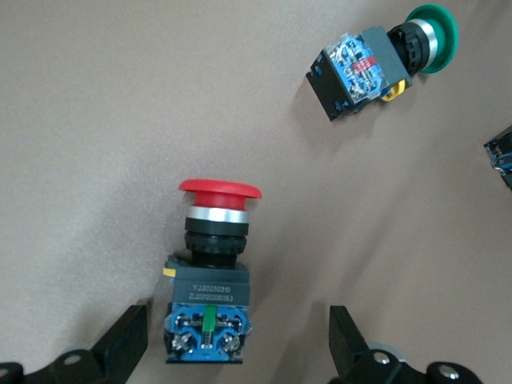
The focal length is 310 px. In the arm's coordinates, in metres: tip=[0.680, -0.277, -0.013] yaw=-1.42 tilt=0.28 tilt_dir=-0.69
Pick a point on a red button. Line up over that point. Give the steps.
Red button: at (209, 272)
Where the gripper would land: (239, 312)
Gap right in the picture: about -0.016 m
Gap up in the picture: about 0.025 m
Picture right, in the arm's axes = (cos(yaw), sin(yaw)) = (cos(-1.42), sin(-1.42)) = (0.150, -0.989)
Picture up, in the arm's axes = (-sin(yaw), cos(yaw)) = (0.989, 0.150)
Move = gap right * picture right + gap up * picture up = -0.016 * (0.150, -0.989) + 0.025 * (0.989, 0.150) = (0.022, 0.020) m
Goal = tip + move = (0.680, -0.277) + (0.022, 0.020) = (0.702, -0.257) m
Length of the move = sqrt(0.022^2 + 0.020^2) = 0.030 m
Lined up before the move (within 0.02 m)? 0.030 >= 0.02, so no
